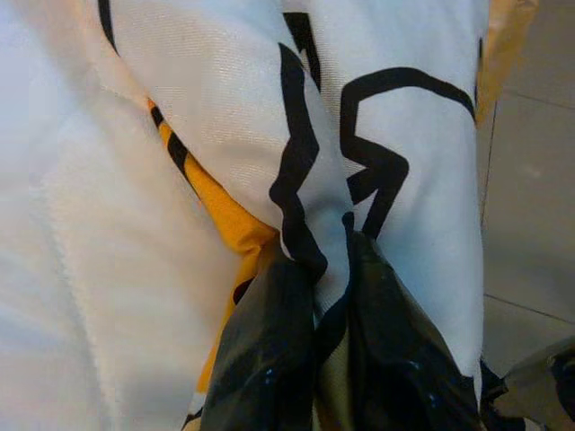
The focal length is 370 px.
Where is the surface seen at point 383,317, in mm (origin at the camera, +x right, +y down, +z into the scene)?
(16, 17, 64)

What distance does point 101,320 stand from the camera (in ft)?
0.345

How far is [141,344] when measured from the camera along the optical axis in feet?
0.348

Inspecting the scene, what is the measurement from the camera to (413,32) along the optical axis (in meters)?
0.105

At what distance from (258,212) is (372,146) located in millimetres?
38

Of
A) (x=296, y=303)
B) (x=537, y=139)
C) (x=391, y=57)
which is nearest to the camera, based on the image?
(x=296, y=303)

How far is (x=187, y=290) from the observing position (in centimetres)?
10.8

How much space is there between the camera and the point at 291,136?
0.069m

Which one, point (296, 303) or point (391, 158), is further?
point (391, 158)

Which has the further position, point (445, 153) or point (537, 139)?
point (537, 139)

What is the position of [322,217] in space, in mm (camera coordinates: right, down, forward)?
(7, 0, 75)

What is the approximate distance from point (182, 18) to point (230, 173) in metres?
0.032

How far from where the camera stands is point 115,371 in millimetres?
105

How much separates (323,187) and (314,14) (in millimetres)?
43

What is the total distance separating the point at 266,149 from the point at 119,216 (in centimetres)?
5.9

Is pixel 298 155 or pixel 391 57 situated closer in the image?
pixel 298 155

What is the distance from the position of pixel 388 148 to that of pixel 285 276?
5.0cm

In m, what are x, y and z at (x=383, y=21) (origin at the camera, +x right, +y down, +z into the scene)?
(0.025, -0.053, 0.099)

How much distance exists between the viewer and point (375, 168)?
0.321 ft

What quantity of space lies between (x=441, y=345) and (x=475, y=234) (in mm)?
66

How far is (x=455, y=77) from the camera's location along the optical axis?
4.45 inches

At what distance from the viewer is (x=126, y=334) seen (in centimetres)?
10.6

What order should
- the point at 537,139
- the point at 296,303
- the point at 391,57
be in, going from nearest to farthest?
the point at 296,303
the point at 391,57
the point at 537,139
